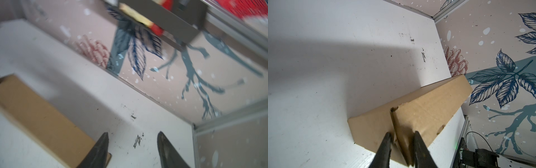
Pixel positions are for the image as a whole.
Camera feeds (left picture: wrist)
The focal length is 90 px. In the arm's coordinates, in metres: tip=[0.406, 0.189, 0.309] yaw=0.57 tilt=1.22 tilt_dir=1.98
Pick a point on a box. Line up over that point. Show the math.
Box: at (40, 113)
Going straight down, the gripper lands at: (94, 160)
Error right in the image ≈ -0.139 m
Error up in the image ≈ 0.057 m
Image right, in the arm's axes = (cos(yaw), sin(yaw)) = (cos(0.57), sin(0.57)) = (0.842, 0.540)
Image up, in the arm's axes = (-sin(yaw), cos(yaw)) = (-0.540, 0.842)
Move = error right · image right + error up · image up = -0.139 · (0.842, 0.540) + 0.057 · (-0.540, 0.842) = (-0.148, -0.027) m
Target = tip + move = (0.406, 0.189) + (-0.148, -0.027) = (0.258, 0.162) m
Distance to move = √((-0.148)² + (-0.027)²) = 0.150 m
Lined up before the move (within 0.02 m)? 0.150 ≥ 0.02, so no
